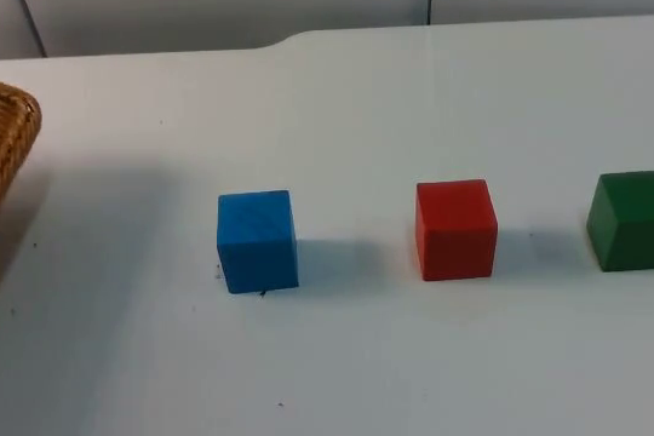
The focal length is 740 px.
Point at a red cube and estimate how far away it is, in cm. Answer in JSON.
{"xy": [454, 229], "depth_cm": 47.2}
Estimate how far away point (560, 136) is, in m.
0.614
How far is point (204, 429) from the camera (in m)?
0.437
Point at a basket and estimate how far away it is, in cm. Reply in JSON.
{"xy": [9, 138], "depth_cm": 50.6}
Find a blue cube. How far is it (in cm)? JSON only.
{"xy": [257, 239], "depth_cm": 47.4}
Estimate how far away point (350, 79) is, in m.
0.679
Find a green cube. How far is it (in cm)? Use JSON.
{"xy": [638, 218], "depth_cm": 47.3}
